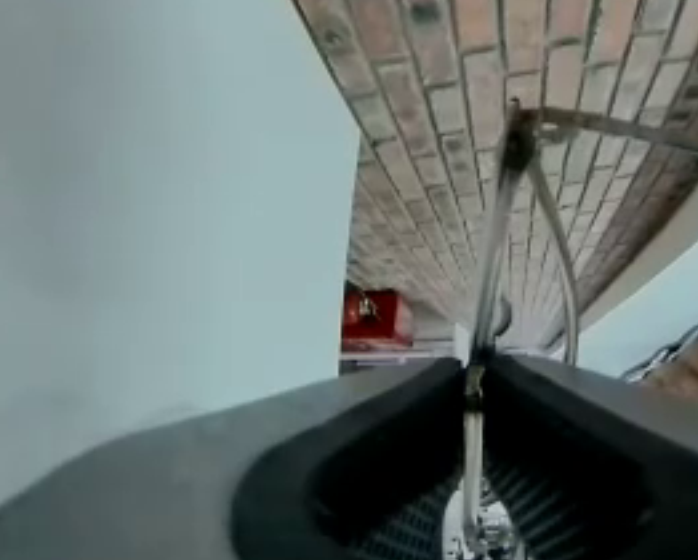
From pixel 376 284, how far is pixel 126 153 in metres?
1.419

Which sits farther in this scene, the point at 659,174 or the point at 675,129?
the point at 659,174

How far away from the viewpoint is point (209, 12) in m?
0.294

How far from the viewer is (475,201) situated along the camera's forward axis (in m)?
0.884

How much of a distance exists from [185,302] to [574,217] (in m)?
0.970

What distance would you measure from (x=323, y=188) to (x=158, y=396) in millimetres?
323

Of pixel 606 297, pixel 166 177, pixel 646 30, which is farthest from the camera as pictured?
pixel 606 297

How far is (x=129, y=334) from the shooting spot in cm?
27.8

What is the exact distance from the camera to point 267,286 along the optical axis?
429 millimetres

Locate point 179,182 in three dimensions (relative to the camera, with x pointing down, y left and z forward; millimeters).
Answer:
(-68, 131, 307)

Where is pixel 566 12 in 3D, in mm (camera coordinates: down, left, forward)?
(-311, -242, 349)

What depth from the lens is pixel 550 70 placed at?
450 millimetres

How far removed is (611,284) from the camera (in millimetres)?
1622

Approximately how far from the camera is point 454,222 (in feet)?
3.330

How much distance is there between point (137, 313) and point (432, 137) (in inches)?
20.85

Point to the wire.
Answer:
(496,230)

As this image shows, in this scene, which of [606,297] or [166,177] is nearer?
[166,177]

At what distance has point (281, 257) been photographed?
17.69 inches
